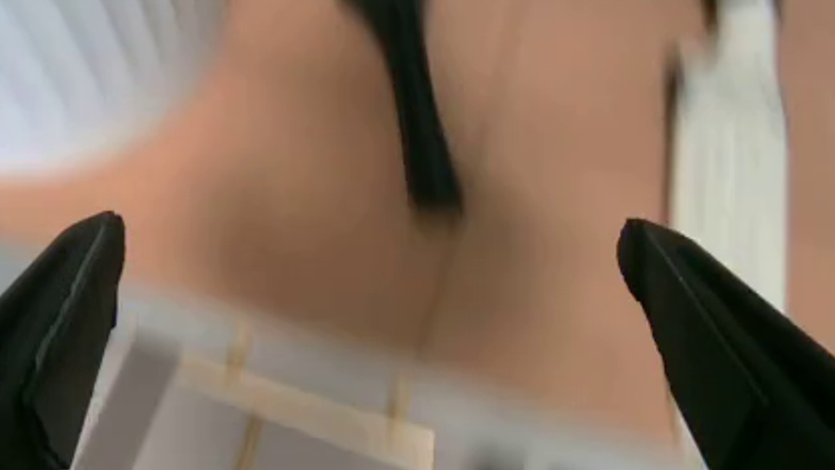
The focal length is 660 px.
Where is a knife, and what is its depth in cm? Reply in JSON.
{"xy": [733, 113], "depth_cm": 32.1}
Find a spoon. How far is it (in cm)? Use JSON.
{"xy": [402, 73], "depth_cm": 31.0}
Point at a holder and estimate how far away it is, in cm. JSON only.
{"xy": [31, 13], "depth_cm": 21.5}
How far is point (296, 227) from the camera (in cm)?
29.2
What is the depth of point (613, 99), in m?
0.335
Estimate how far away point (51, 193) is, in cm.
29.0
